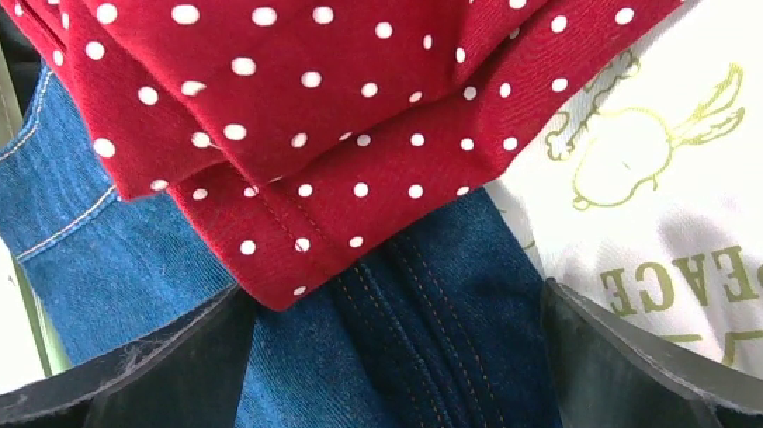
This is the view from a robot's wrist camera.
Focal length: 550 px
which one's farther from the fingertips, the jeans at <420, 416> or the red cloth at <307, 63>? The red cloth
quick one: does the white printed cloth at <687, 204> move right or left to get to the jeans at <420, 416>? Left
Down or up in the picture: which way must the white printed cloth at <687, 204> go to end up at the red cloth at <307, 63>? Up
